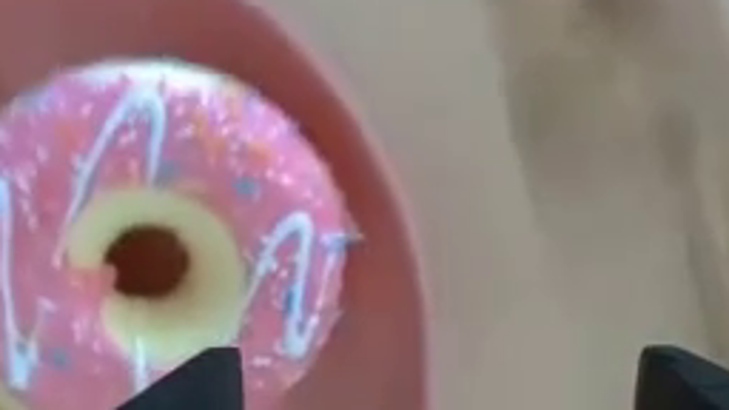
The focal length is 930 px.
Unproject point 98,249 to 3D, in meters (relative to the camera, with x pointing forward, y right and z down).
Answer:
(0.184, -0.053, 0.009)

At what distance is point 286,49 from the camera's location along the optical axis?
7.63 inches

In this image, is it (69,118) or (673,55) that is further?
(673,55)

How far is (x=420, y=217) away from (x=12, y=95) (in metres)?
0.098

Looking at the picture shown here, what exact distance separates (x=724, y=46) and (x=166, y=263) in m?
0.146

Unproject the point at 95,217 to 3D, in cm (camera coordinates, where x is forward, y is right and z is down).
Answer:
(18.0, -5.2, 0.3)

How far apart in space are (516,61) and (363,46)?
38 millimetres

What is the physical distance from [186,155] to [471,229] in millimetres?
79

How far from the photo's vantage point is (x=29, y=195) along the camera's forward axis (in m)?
0.175

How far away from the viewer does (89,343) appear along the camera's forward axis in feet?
0.602

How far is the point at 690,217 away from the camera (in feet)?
0.763

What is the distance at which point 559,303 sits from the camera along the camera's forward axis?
9.12 inches

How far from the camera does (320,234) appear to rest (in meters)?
0.190

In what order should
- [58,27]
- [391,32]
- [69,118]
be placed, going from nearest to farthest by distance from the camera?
[69,118], [58,27], [391,32]

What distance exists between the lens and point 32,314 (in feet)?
0.585

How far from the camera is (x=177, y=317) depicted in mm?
192

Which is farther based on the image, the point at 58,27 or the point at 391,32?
the point at 391,32
